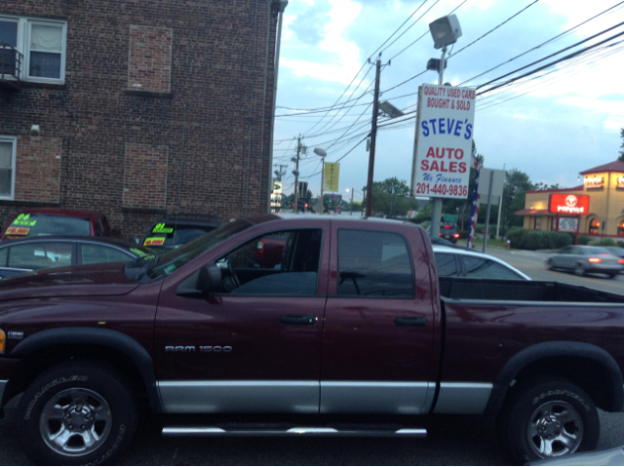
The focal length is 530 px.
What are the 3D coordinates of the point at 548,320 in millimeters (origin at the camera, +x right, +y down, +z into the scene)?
(1749, 642, 3926)

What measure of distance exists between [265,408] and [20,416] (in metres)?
1.60

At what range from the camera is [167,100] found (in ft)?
48.9

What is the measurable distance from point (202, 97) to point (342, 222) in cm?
1212

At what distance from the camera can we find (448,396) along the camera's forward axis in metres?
3.85

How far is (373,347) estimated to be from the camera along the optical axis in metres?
3.75

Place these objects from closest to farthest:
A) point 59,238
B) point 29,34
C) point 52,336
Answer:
point 52,336 → point 59,238 → point 29,34

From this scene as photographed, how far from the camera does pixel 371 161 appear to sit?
2442 cm

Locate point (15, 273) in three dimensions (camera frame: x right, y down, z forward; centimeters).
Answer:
(-348, 47, 623)

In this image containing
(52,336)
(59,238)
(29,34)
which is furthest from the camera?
(29,34)

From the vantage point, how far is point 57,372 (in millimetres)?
3514

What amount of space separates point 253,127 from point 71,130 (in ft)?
16.3

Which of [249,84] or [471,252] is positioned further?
[249,84]

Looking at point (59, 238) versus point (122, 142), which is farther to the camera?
point (122, 142)

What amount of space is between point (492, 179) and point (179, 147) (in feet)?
28.1

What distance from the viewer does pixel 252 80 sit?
15180mm

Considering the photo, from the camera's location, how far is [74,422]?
356cm

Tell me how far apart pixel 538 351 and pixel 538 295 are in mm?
1724

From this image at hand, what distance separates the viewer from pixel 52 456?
138 inches

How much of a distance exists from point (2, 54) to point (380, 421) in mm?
14358

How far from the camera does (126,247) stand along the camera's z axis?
271 inches

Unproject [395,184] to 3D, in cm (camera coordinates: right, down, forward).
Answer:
(894, -523, 5694)

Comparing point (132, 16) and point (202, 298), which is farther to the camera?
point (132, 16)
